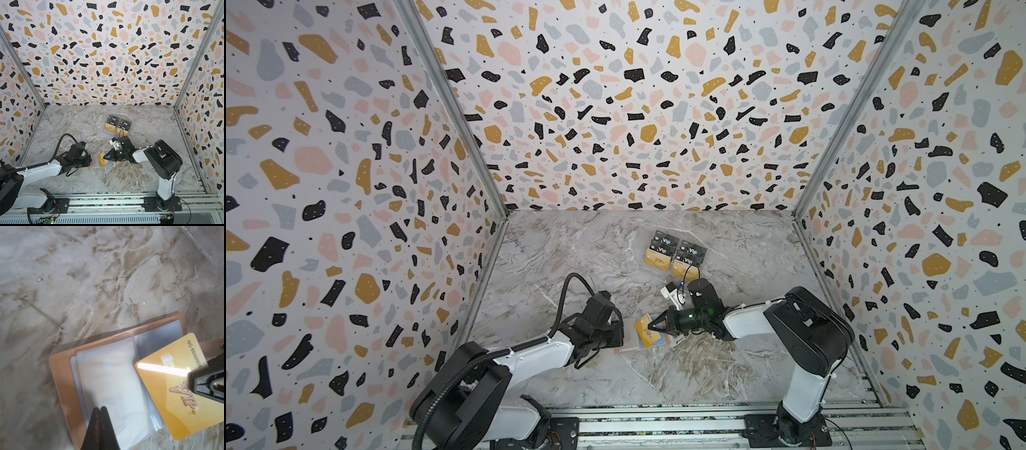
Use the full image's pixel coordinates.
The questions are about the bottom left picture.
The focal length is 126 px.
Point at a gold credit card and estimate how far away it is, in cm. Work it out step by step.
Position in the image: (174, 406)
Edges: (163, 347), (202, 429)
Size in pixels = sqrt((202 - 163)^2 + (429 - 347)^2) = 91 px
Real size ≈ 8.5 cm
Distance = focal length * real size / size in pixels = 126 * 8.5 / 91 = 11.8 cm
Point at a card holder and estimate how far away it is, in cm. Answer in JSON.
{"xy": [65, 381], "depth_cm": 9.7}
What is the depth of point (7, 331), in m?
0.09
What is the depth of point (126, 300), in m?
0.13
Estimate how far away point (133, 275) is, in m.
0.13
